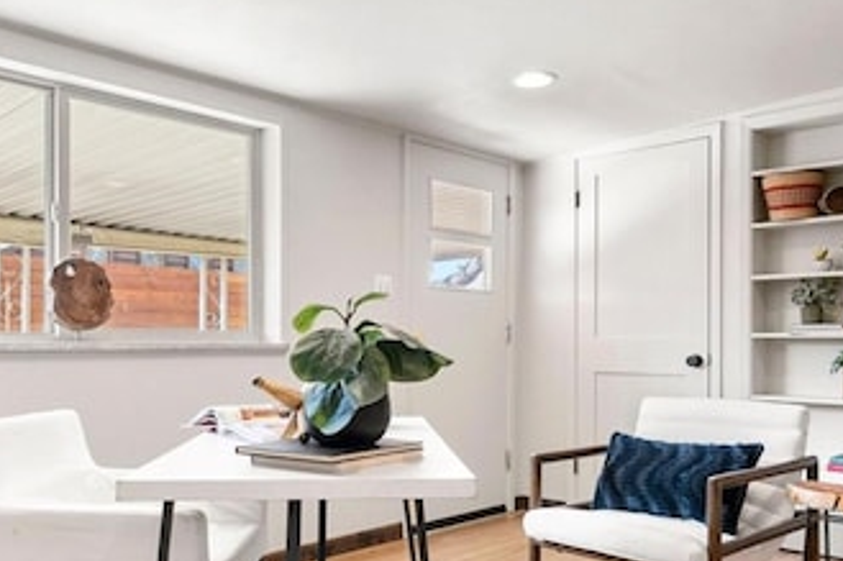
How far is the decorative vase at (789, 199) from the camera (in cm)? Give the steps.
Opposite edges: (761, 185), (825, 185)
Real size ≈ 32.0 cm
Size in the image = 825 - 761 = 64 px
Focal length ≈ 810 px
Depth = focal length * real size / size in the image = 810 * 32.0 / 64 = 405.0 cm
